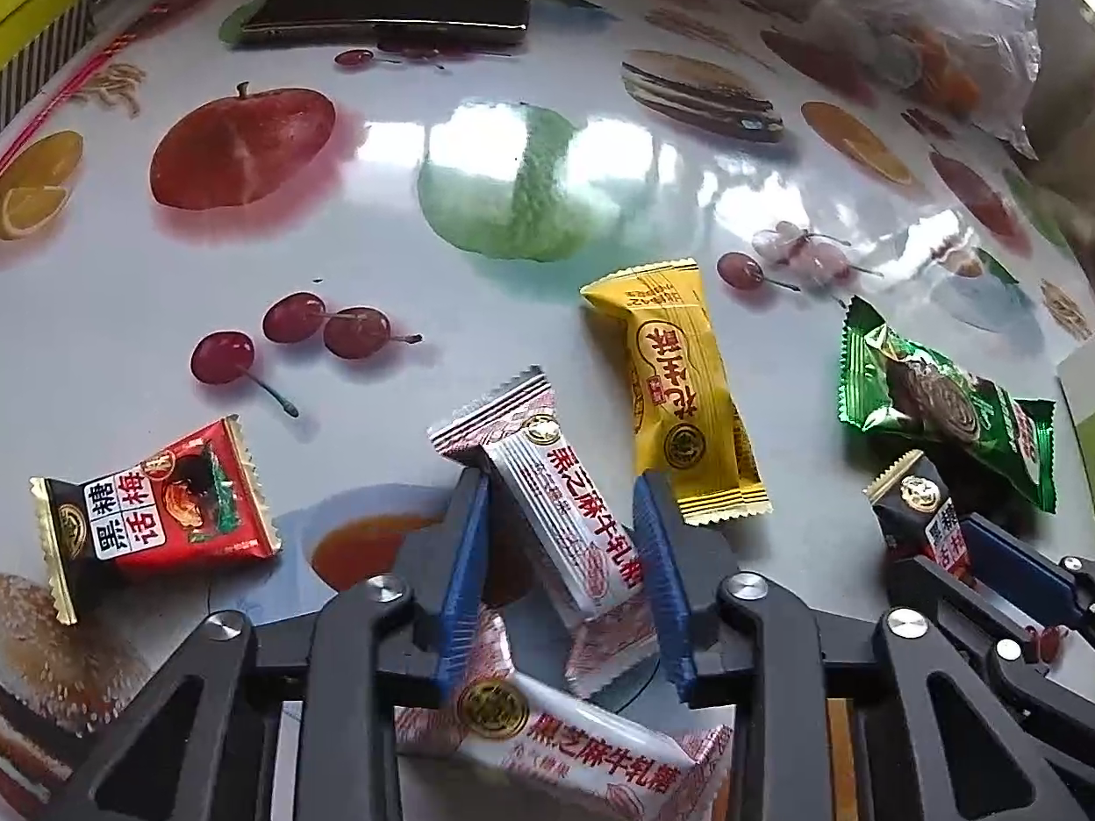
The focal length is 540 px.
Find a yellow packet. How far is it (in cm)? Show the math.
Location: (690, 435)
Endpoints: (633, 410), (727, 381)
Size in the image = sqrt((727 - 633)^2 + (410 - 381)^2) = 98 px
Real size: about 2.6 cm
Depth = focal length * real size / size in the image = 540 * 2.6 / 98 = 14.3 cm
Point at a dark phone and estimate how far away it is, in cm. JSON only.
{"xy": [330, 8], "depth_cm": 23.6}
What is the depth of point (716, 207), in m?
0.203
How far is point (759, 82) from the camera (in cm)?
28.0
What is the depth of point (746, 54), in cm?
30.2
